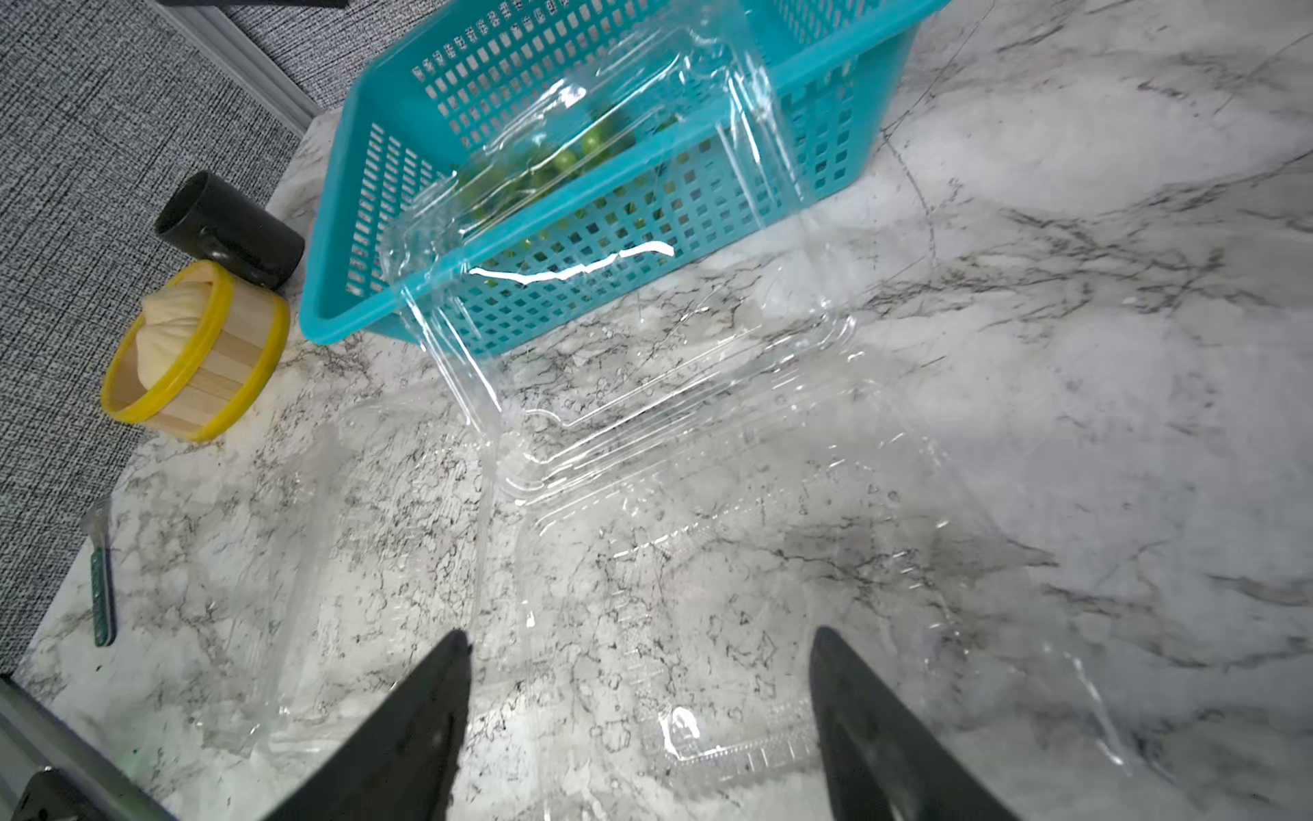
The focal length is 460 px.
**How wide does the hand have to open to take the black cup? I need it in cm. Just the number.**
7.0

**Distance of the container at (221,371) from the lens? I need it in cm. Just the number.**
43.5

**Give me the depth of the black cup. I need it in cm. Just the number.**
46.1

